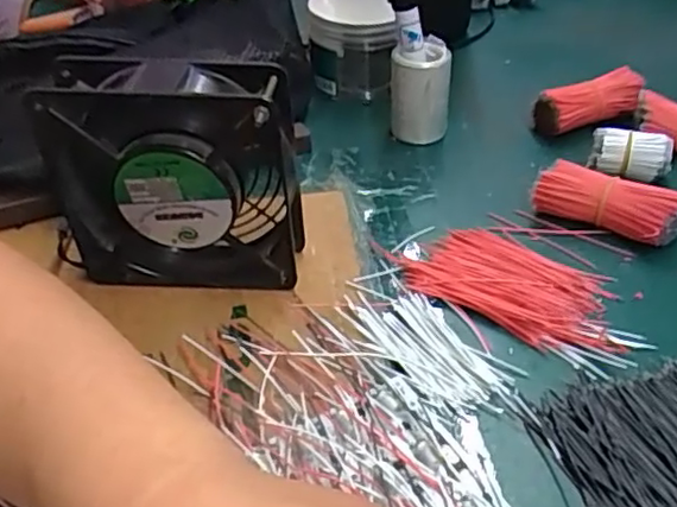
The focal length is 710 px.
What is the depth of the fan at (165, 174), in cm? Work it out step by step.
Endpoints: (38, 149), (295, 149)
Physical size ≈ 14.1 cm
Apparent size = 295 - 38 = 257 px
Depth = focal length * physical size / apparent size = 710 * 14.1 / 257 = 39.0 cm
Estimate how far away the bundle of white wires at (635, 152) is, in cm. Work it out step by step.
Endpoints: (591, 149), (672, 160)
Physical size ≈ 5.8 cm
Apparent size = sqrt((672 - 591)^2 + (160 - 149)^2) = 82 px
Depth = focal length * physical size / apparent size = 710 * 5.8 / 82 = 50.2 cm
